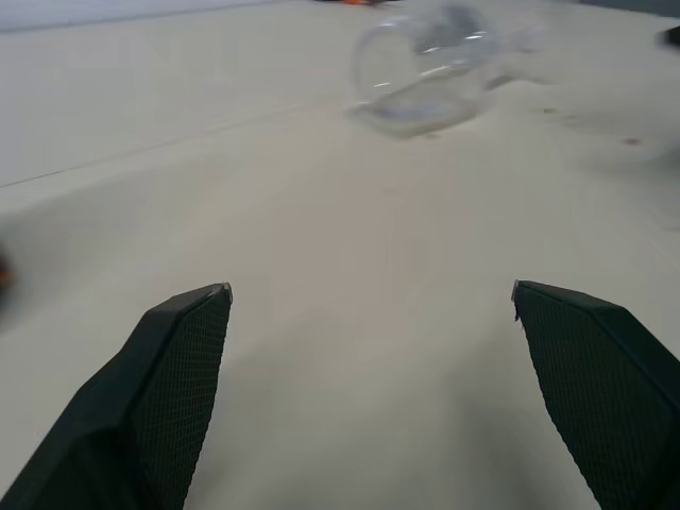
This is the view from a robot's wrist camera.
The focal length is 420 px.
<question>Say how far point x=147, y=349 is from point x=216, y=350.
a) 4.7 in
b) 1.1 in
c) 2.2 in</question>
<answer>b) 1.1 in</answer>
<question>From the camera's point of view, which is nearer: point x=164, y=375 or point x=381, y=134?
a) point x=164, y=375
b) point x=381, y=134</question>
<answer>a) point x=164, y=375</answer>
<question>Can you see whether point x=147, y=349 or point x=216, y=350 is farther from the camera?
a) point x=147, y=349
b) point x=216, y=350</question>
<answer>b) point x=216, y=350</answer>
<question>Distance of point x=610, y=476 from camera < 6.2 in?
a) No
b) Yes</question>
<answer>b) Yes</answer>
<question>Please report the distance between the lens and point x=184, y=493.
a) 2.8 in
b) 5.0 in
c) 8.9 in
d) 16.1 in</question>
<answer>a) 2.8 in</answer>
